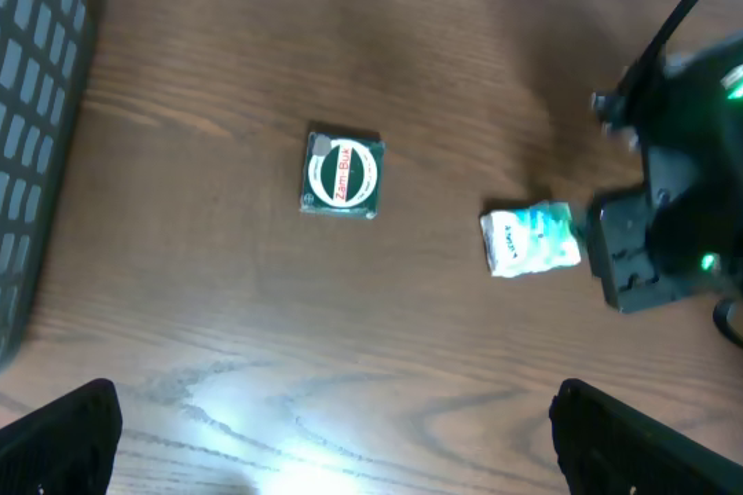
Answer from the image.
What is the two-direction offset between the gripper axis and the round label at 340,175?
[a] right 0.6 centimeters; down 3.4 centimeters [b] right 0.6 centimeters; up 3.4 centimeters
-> [a]
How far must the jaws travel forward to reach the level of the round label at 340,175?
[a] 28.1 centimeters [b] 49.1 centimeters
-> [a]
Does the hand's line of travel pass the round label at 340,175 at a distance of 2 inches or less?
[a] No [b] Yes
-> [b]
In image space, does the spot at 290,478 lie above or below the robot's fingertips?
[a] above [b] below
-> [b]
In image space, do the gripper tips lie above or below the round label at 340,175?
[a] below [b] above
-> [a]
